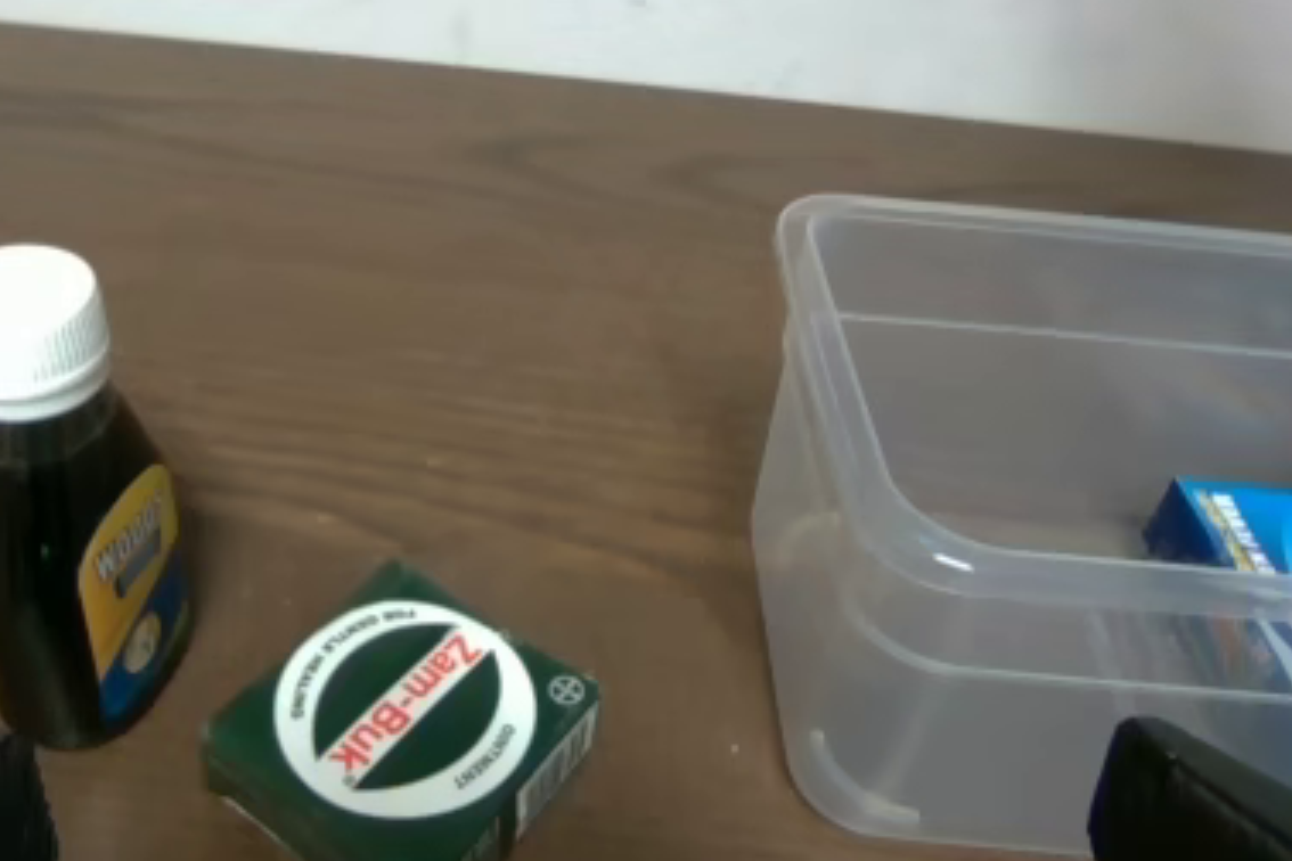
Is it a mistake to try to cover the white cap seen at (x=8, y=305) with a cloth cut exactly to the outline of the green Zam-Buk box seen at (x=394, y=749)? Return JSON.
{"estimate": "no"}

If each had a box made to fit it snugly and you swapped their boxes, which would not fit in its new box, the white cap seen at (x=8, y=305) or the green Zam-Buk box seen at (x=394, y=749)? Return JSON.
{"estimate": "the green Zam-Buk box"}

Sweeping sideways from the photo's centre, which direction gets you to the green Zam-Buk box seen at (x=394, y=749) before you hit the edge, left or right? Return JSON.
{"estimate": "left"}

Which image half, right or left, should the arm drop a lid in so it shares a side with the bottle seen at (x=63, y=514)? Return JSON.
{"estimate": "left"}

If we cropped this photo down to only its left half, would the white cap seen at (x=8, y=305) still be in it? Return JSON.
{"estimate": "yes"}

